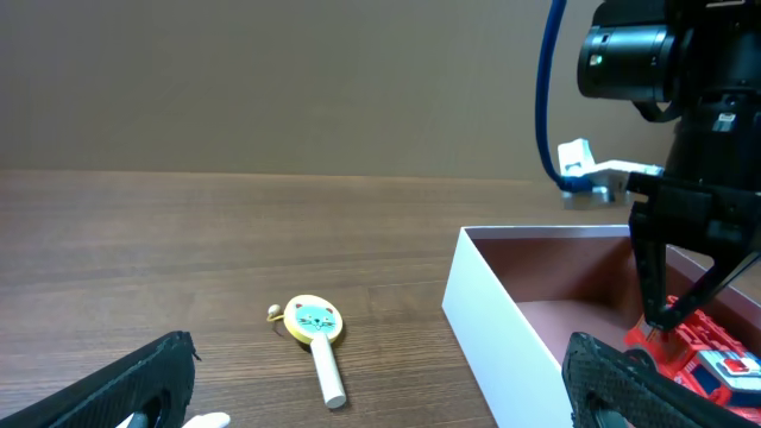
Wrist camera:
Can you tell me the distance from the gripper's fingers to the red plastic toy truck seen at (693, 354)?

Around 28.9 cm

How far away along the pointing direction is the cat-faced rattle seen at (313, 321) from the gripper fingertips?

Around 17.2 cm

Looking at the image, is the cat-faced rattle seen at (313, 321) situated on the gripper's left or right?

Left

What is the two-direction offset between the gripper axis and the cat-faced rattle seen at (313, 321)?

5.6 cm to the left / 14.3 cm down

